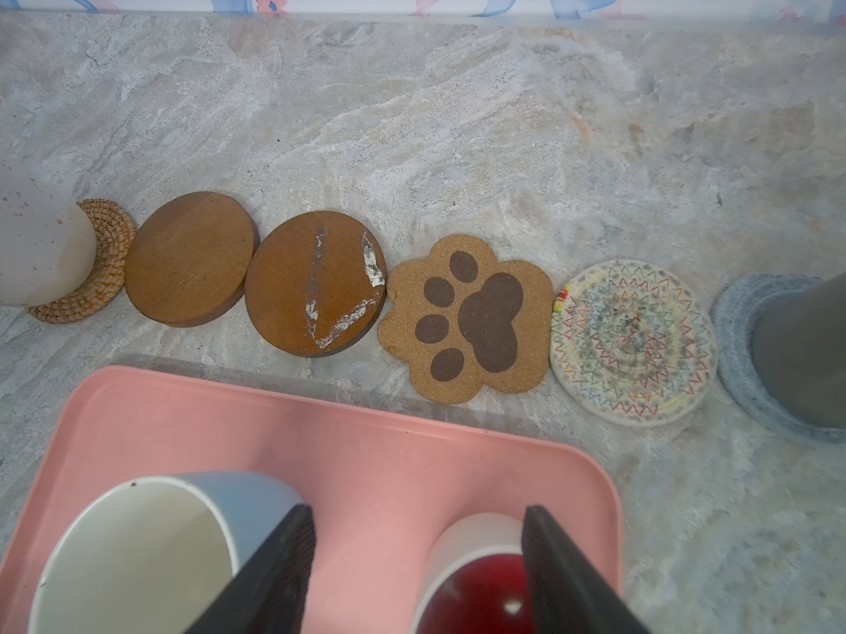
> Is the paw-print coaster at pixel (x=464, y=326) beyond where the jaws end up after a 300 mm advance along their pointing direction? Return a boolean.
False
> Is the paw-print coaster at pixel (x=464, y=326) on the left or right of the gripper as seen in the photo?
Right
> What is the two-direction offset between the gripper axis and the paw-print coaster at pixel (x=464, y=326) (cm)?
2.9 cm right, 3.3 cm down
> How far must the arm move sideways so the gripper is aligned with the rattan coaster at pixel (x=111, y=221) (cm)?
27.4 cm left
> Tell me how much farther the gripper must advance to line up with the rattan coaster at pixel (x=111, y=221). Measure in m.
0.254 m
